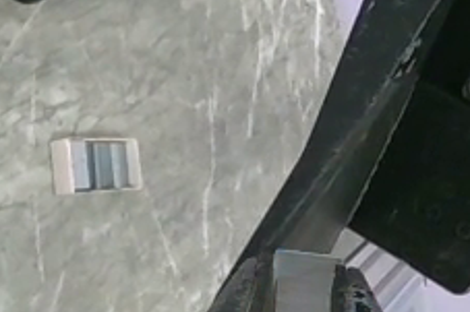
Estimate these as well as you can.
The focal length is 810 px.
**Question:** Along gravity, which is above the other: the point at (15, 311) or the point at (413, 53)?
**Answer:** the point at (413, 53)

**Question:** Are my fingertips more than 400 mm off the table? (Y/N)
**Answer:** N

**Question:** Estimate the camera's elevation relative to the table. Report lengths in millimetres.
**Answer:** approximately 340 mm

